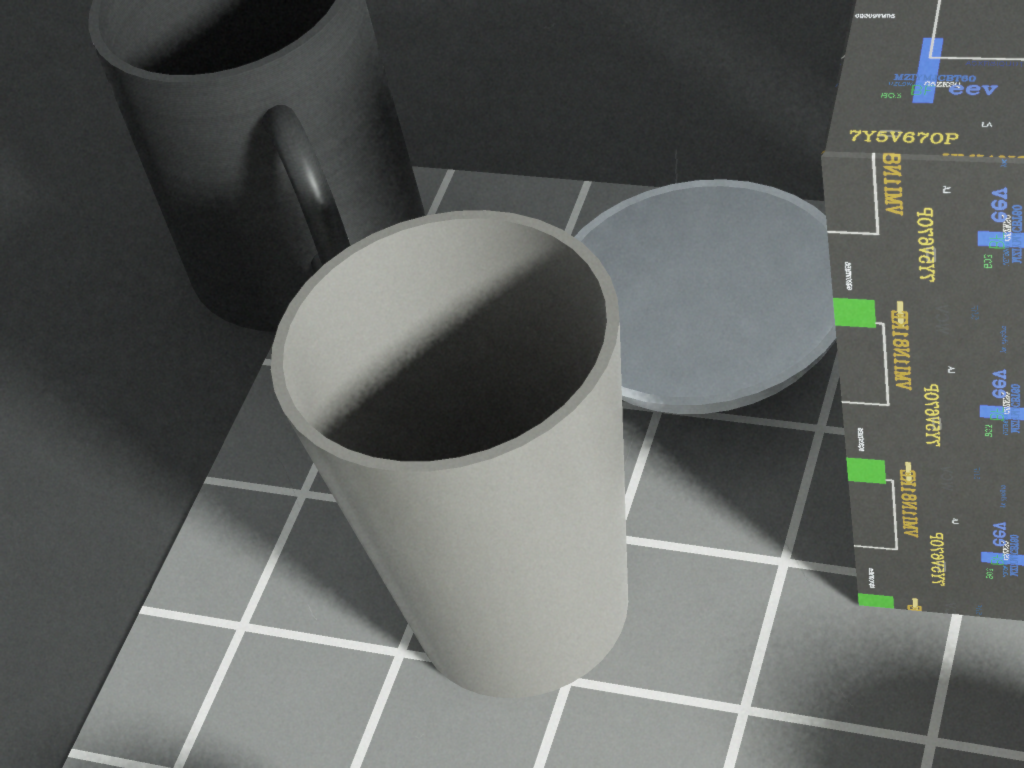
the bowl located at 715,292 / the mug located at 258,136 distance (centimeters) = 14.8
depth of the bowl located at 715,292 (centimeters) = 64.3
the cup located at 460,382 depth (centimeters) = 55.9
